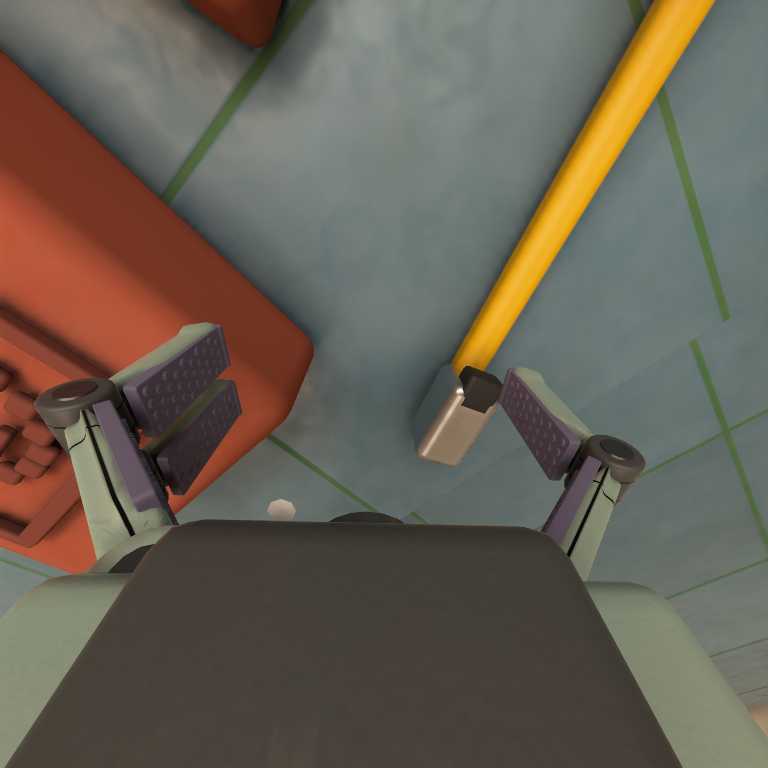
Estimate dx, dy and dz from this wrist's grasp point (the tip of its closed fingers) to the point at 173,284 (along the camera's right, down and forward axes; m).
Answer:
(-0.113, -0.054, 0.035)

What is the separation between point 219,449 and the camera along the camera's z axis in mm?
186

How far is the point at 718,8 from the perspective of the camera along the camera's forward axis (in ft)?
0.641

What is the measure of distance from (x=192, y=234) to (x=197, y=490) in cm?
18.8

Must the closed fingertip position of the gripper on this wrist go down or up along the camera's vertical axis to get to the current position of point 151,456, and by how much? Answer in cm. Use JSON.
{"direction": "down", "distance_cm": 2.6}

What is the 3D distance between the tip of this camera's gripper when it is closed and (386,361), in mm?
174

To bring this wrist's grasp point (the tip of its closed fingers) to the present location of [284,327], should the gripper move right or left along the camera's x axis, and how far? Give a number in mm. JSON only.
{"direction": "left", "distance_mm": 77}

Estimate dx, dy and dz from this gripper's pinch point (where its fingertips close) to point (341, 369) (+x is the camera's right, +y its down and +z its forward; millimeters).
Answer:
(-38, -12, 174)

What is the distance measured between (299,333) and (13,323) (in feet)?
0.520

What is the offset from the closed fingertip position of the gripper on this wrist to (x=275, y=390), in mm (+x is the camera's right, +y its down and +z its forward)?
(-61, 7, 50)

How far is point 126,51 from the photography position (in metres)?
0.192

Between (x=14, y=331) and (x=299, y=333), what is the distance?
0.521 feet

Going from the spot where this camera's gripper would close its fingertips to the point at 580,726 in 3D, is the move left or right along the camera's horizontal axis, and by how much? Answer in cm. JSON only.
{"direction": "right", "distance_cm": 1.5}

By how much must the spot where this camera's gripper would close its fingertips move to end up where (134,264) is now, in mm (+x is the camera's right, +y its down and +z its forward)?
(-123, -59, 20)

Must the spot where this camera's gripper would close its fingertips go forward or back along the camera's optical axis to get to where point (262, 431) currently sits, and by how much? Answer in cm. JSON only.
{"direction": "forward", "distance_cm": 5.2}

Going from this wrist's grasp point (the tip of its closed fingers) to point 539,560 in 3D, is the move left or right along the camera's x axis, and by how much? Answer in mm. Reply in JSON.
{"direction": "right", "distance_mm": 17}

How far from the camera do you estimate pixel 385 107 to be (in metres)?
0.211

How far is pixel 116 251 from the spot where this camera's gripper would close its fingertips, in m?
0.145

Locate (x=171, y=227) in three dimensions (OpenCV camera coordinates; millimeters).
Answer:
(-147, -108, 204)

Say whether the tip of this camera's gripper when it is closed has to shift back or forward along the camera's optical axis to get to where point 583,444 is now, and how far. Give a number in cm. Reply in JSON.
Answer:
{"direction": "back", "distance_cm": 3.8}
